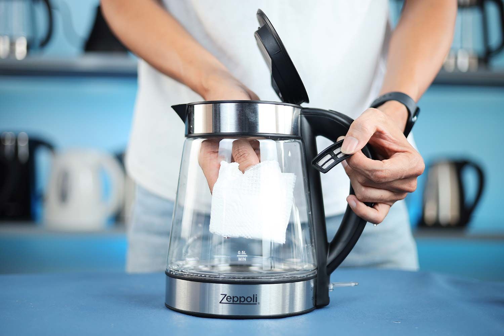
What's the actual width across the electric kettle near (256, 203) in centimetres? Approx. 20.9 cm
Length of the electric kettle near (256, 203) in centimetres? Approx. 33.3 cm
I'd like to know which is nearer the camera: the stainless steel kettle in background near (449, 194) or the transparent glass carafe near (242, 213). The transparent glass carafe
